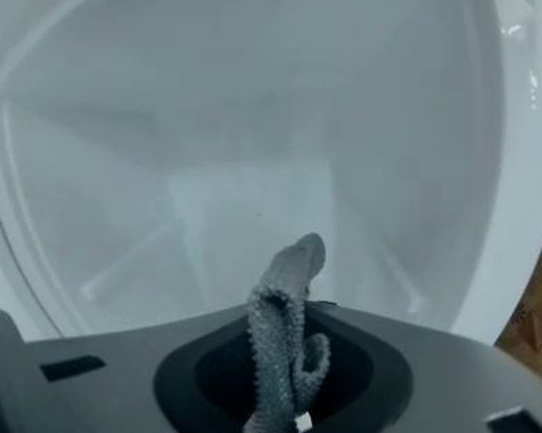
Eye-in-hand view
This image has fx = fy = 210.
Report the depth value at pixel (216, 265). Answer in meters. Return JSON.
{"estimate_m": 0.257}
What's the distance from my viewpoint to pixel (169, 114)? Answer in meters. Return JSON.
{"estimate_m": 0.190}
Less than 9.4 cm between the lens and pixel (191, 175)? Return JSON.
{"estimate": false}
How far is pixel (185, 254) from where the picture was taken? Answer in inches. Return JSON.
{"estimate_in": 9.9}
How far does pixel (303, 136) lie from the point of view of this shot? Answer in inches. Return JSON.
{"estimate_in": 7.8}
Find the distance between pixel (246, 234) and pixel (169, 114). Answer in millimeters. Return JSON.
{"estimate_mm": 155}
